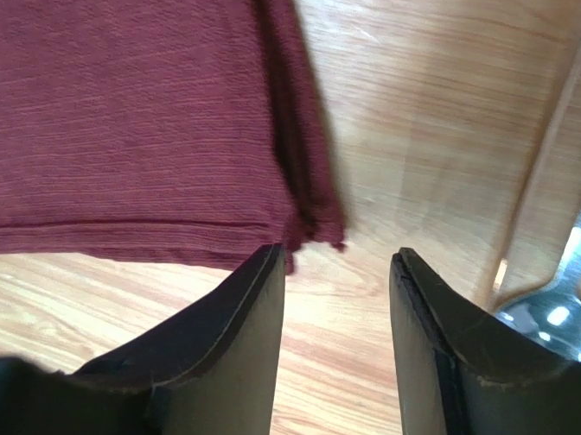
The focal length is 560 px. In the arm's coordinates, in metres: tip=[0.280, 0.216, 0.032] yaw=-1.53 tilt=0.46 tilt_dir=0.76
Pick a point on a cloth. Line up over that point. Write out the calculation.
Cloth: at (53, 89)
Going straight down, the gripper lands at: (354, 221)
Gap right in the picture ≈ -0.092 m
Gap up in the picture ≈ 0.035 m
Picture right, in the arm's axes = (cos(yaw), sin(yaw)) = (cos(-1.53), sin(-1.53)) = (0.041, -0.999)
Picture up, in the arm's axes = (-sin(yaw), cos(yaw)) = (0.999, 0.041)
Move = gap right × picture right + gap up × picture up = -0.092 × (0.041, -0.999) + 0.035 × (0.999, 0.041) = (0.031, 0.093) m
Target = tip + move = (0.280, 0.216) + (0.031, 0.093) = (0.311, 0.309) m
Distance to move = √(0.031² + 0.093²) = 0.098 m
Lined up already (within 0.02 m)? 0.098 ≥ 0.02, so no
